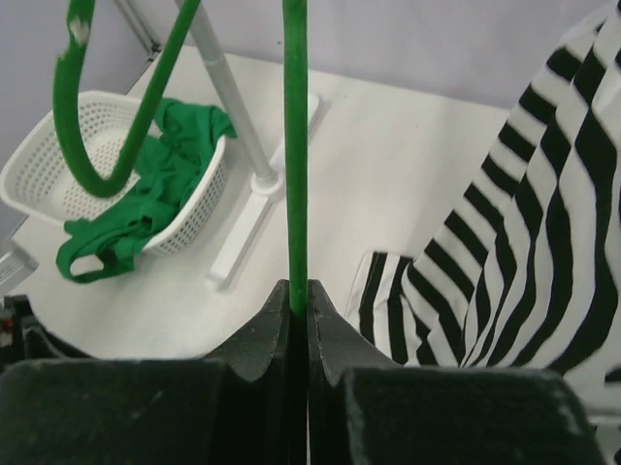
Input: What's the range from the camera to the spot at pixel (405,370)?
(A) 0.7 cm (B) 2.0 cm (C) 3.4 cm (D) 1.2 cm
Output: (C) 3.4 cm
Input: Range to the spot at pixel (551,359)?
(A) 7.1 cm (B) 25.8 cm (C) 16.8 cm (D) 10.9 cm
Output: (C) 16.8 cm
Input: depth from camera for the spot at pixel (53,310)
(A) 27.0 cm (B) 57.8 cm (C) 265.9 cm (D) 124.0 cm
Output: (B) 57.8 cm
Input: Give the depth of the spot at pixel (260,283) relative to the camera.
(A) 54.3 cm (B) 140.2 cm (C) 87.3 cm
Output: (A) 54.3 cm
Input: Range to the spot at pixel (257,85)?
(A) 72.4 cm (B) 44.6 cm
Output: (A) 72.4 cm
